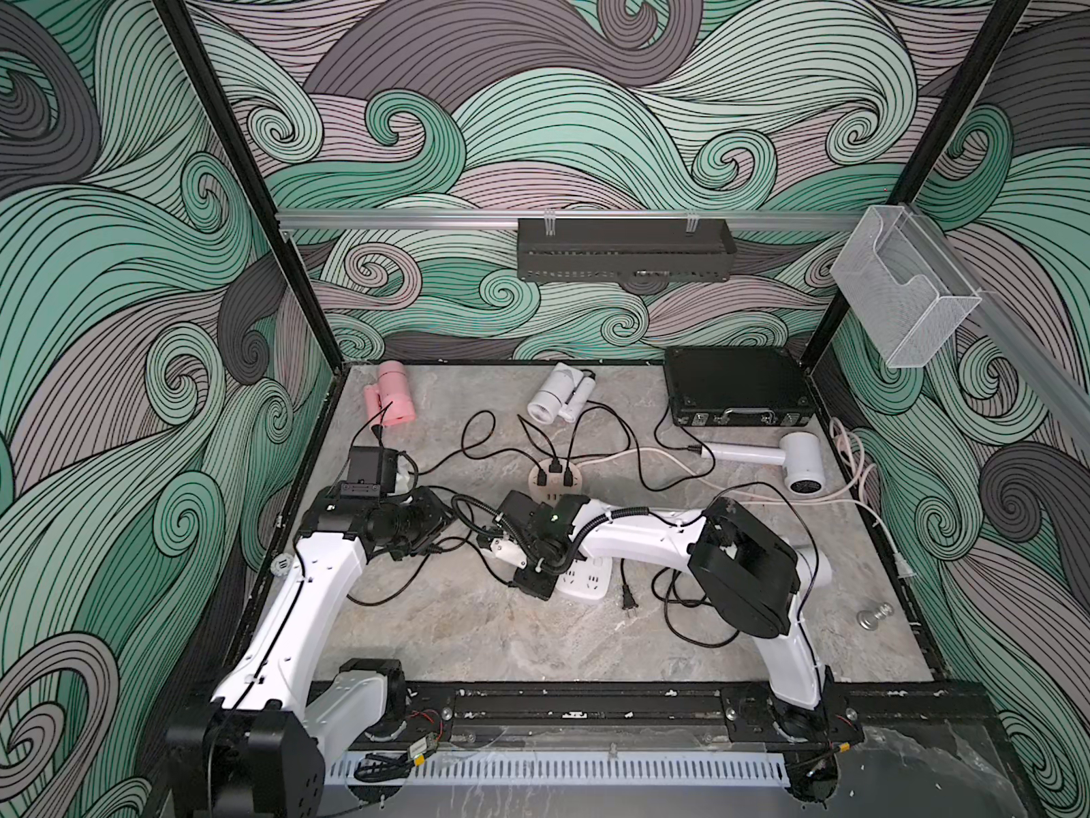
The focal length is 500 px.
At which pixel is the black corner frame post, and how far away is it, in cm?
(823, 341), 119.2 cm
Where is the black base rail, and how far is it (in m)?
(682, 715), 0.759 m
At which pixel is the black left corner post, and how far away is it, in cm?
(289, 253), 101.5 cm
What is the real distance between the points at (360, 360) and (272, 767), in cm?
100.8
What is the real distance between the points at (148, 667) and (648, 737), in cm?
72.0
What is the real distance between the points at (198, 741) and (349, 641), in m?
0.47
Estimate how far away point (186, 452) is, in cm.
77.1
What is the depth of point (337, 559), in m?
0.51
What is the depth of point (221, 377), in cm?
85.2
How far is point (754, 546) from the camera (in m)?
0.52
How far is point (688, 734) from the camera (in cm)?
72.7
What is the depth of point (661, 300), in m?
1.15
